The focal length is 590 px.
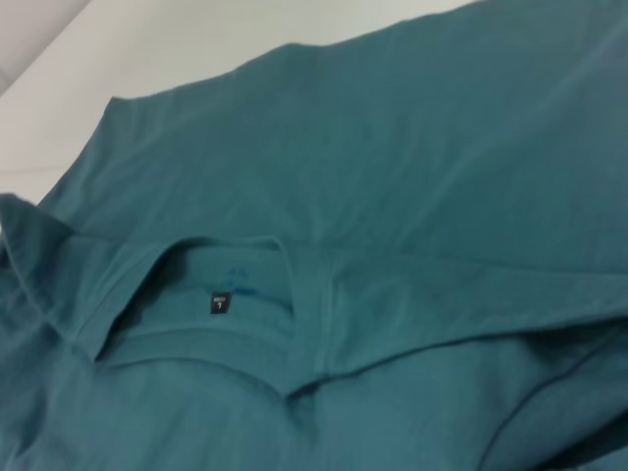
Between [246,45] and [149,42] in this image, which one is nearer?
[246,45]

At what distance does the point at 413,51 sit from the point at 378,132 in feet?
0.296

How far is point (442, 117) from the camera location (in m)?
0.408

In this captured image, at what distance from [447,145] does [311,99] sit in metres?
0.150

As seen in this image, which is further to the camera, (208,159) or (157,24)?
(157,24)

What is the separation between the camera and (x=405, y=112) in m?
0.430

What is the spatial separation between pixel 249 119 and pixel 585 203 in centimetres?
29.3

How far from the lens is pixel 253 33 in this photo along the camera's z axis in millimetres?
654

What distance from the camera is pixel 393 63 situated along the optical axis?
47.3cm

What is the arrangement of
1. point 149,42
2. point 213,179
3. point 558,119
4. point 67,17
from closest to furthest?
point 558,119 → point 213,179 → point 149,42 → point 67,17

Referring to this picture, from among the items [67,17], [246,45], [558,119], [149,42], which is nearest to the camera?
[558,119]

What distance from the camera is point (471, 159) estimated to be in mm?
367

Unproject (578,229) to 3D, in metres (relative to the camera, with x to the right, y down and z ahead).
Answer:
(0.133, -0.005, 0.308)

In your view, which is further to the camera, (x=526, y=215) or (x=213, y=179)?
(x=213, y=179)

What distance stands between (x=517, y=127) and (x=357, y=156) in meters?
0.110

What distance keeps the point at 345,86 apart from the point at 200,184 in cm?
14.2

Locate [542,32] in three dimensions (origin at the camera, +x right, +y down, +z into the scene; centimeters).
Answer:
(15.5, -14.4, 42.0)

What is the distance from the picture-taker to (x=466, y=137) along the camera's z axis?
0.384 metres

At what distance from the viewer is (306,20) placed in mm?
618

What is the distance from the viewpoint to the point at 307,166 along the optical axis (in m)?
0.439

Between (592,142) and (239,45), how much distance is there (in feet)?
1.384

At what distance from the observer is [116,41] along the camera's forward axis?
83.8cm

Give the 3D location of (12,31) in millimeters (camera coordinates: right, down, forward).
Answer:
(-480, -323, 936)
